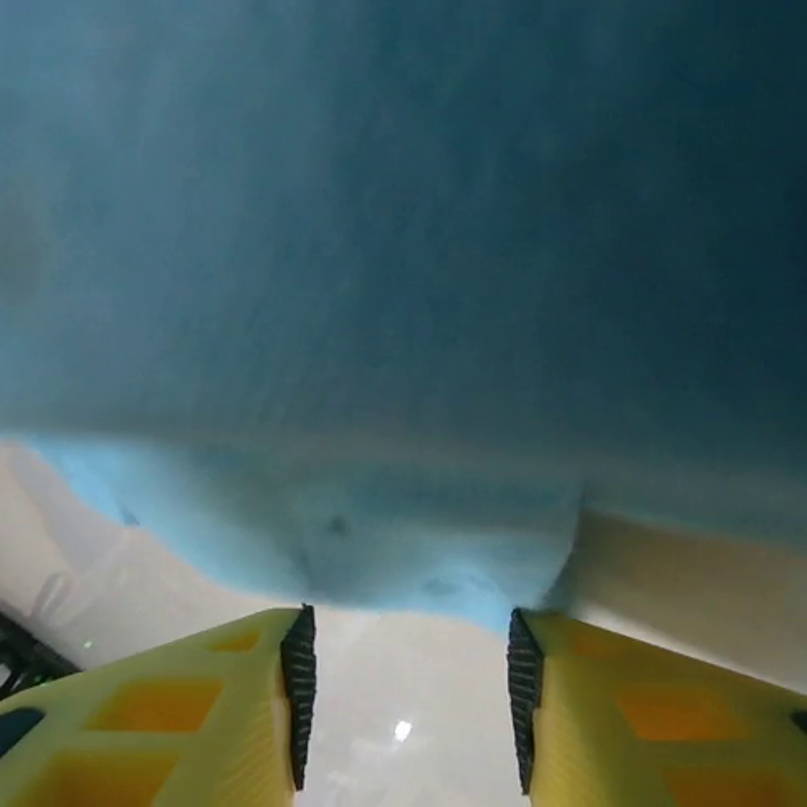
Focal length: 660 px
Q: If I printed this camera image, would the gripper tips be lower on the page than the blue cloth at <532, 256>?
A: Yes
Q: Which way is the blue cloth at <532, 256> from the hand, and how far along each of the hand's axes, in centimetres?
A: Right: 1.2 cm, then up: 5.5 cm, then forward: 0.2 cm
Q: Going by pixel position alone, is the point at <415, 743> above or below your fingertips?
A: Below
